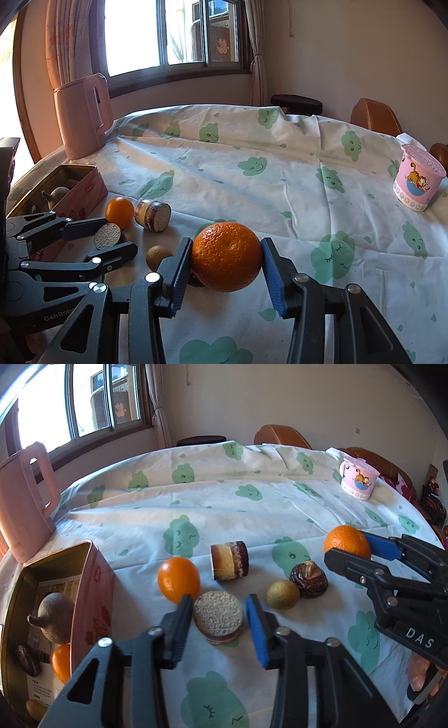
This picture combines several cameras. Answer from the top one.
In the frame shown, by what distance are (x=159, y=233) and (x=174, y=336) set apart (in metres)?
0.109

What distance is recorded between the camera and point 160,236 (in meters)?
0.180

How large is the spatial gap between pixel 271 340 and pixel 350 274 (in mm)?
93

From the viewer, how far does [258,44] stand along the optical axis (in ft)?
5.653

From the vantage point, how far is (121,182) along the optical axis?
272 mm

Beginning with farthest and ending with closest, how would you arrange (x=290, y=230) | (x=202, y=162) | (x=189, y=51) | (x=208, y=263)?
(x=189, y=51) > (x=202, y=162) > (x=290, y=230) > (x=208, y=263)

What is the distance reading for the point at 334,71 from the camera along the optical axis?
1.628 metres

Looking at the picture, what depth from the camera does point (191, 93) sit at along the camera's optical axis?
4.938ft

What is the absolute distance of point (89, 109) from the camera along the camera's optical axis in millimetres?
358

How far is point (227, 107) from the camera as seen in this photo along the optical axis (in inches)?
15.12

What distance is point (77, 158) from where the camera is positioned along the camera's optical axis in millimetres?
383

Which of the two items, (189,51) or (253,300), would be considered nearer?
(253,300)

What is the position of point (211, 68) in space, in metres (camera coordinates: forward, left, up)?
(1.605, 0.124, 1.151)

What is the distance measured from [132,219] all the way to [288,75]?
249.5 centimetres

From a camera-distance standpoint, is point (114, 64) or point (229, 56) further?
point (229, 56)

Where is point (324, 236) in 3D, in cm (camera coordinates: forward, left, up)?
(16.3, -10.3, -5.4)

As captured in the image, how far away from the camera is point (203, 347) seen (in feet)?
0.300

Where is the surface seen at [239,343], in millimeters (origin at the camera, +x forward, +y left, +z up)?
(93, -11, -114)

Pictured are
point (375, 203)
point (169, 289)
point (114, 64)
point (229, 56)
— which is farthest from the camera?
point (229, 56)

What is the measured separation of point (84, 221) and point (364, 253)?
0.933 ft

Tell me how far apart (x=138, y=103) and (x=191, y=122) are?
1.050m

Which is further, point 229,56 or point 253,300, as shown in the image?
point 229,56

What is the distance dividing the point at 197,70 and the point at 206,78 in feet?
0.473
